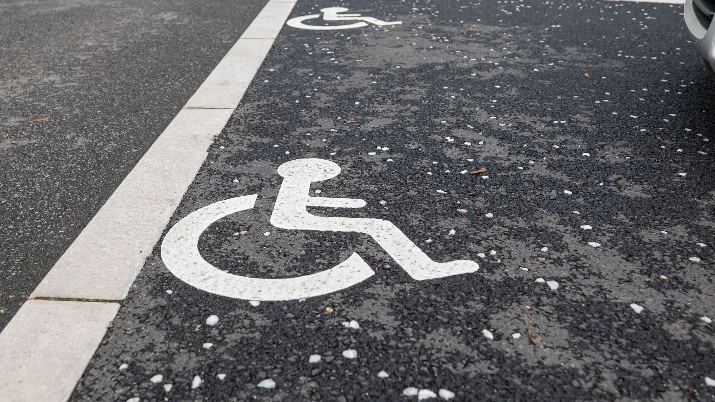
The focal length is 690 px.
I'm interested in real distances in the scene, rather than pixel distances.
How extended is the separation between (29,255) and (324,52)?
2.91 meters

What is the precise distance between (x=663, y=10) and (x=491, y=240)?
4730 millimetres

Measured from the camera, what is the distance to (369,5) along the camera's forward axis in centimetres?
629

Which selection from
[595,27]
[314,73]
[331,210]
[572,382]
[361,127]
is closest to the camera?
[572,382]

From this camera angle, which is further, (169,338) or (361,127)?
(361,127)

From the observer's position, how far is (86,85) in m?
3.96

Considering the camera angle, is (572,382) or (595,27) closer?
(572,382)

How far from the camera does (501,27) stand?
217 inches

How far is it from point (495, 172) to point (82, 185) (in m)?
1.71

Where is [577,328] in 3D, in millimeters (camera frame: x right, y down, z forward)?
(607, 351, 1972)

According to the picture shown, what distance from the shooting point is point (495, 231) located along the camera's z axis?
2.47 m

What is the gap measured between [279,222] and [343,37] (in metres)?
2.98

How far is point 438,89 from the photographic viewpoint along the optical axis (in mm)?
3999

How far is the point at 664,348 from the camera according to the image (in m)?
1.90

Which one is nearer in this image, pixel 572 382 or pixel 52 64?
pixel 572 382

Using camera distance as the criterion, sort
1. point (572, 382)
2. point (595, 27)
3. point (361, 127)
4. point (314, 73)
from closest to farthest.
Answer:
point (572, 382), point (361, 127), point (314, 73), point (595, 27)

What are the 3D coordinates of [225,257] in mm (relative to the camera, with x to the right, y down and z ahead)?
(-435, 185, 2246)

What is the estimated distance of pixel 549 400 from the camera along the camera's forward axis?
5.61 feet

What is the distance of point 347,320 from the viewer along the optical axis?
1.96 meters

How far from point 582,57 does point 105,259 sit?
3.61m

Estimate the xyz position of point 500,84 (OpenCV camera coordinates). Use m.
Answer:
(0.84, -0.69, 4.12)

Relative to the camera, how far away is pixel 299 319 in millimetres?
1958

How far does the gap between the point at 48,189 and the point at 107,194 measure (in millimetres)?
246
